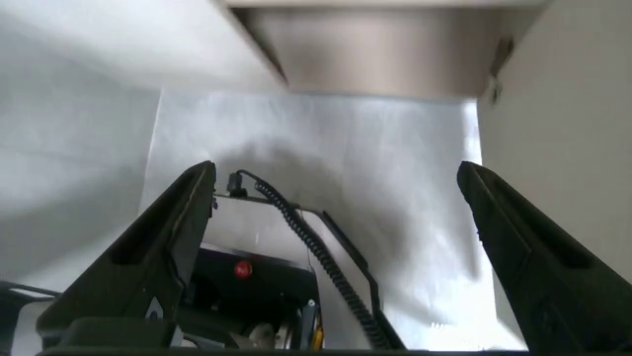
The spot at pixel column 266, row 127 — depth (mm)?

about 859 millimetres

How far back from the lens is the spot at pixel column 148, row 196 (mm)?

about 932 millimetres

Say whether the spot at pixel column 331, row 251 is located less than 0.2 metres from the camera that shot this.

nope

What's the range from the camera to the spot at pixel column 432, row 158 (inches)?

about 29.7 inches

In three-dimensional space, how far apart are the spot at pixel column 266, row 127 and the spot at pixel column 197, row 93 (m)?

about 0.238 metres

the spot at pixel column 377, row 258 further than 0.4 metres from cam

yep

